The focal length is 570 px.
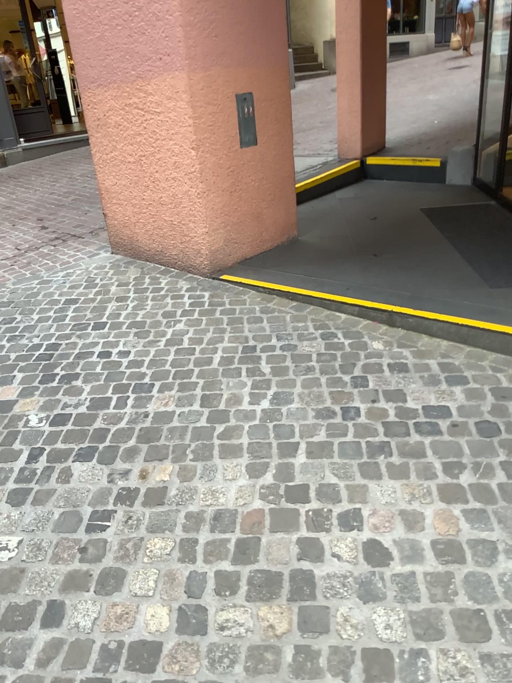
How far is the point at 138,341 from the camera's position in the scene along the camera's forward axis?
293 centimetres

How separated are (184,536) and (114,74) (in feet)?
9.05

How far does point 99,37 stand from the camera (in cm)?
336

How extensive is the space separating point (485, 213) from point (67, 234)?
130 inches

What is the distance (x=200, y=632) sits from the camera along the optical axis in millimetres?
1556

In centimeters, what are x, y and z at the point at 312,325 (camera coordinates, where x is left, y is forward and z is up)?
(-29, 290, 4)

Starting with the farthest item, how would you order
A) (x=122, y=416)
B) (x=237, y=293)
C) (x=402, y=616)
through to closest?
1. (x=237, y=293)
2. (x=122, y=416)
3. (x=402, y=616)

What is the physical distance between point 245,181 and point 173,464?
211 centimetres

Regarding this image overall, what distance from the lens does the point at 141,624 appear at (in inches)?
62.7

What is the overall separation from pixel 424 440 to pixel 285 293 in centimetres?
135

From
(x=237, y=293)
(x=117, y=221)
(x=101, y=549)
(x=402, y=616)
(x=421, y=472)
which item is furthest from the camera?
(x=117, y=221)

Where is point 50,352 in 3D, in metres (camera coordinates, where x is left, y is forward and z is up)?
(1.05, 2.90, -0.09)

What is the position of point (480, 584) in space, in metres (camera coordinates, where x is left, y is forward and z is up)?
(-0.63, 1.60, -0.70)

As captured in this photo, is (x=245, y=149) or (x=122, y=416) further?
(x=245, y=149)

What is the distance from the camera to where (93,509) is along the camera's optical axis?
1968 millimetres

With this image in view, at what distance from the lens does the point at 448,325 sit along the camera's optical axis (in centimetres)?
269

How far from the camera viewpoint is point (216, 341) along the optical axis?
286 cm

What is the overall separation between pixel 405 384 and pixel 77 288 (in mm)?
2195

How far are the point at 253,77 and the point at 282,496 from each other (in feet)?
8.53

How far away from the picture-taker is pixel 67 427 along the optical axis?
2.36 metres

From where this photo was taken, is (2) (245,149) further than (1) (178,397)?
Yes

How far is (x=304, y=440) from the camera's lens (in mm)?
2168
